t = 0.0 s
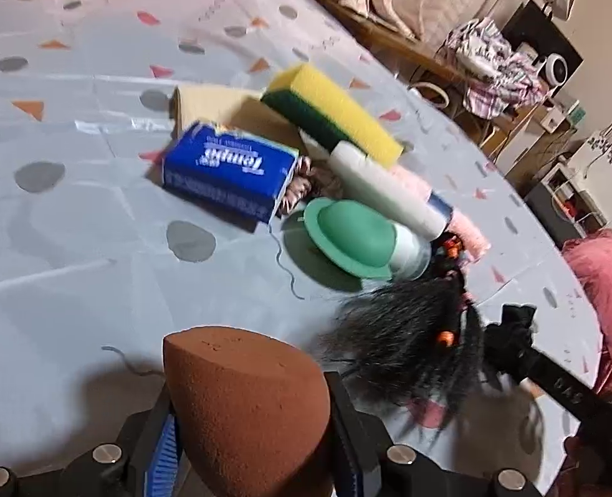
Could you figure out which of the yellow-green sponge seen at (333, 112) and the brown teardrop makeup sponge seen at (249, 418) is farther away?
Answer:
The yellow-green sponge.
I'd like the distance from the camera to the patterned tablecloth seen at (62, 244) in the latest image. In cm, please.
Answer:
16.1 centimeters.
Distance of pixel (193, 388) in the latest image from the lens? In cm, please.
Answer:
8.9 centimeters.
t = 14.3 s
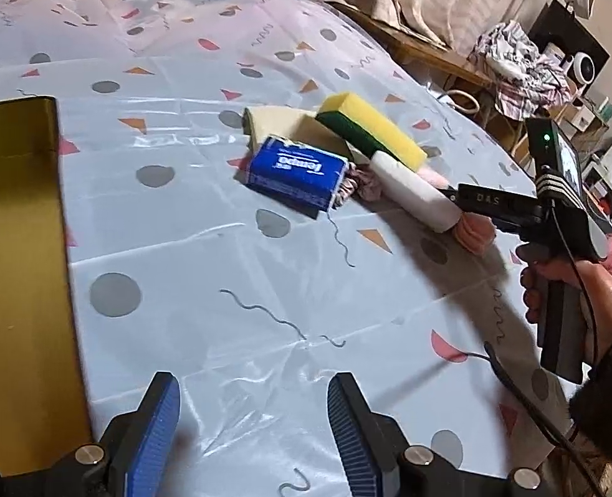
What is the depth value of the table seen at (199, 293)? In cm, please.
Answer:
22.3 centimeters.
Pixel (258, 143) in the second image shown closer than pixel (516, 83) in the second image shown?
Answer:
Yes.
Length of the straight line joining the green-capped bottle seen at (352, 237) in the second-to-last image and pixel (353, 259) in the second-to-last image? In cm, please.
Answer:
1.4 centimeters.
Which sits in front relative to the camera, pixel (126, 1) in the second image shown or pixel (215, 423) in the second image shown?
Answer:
Pixel (215, 423) in the second image shown.
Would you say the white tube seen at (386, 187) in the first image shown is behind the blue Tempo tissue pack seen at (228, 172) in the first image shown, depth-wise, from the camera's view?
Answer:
Yes.
